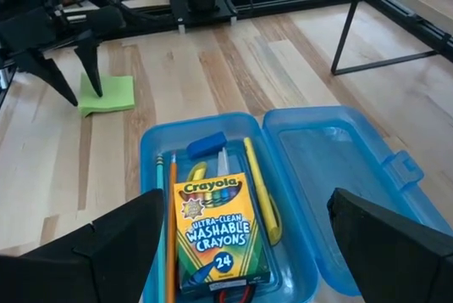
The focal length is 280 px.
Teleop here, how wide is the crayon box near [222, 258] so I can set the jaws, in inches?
About 2.8in.

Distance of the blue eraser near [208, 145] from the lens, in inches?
13.5in or so.

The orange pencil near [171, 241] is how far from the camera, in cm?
Estimated at 25.8cm.

